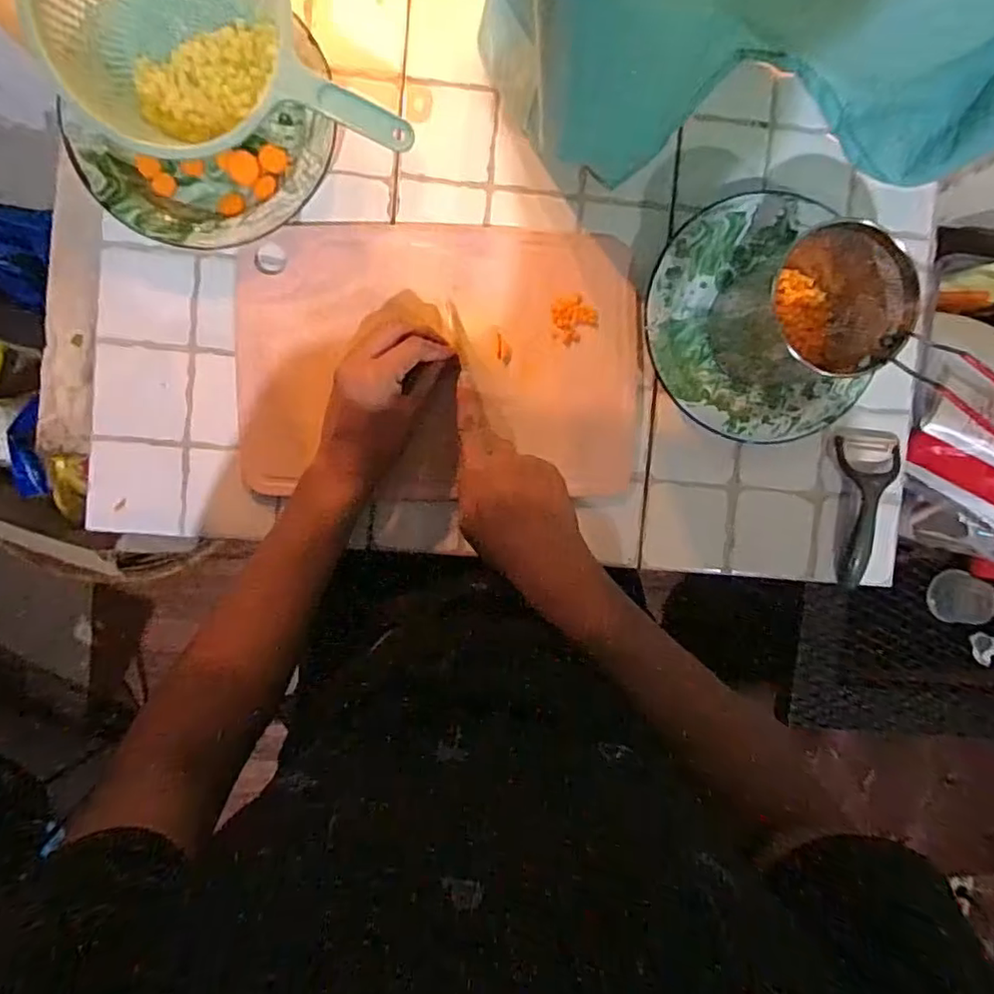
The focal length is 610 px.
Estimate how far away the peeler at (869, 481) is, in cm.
57.6
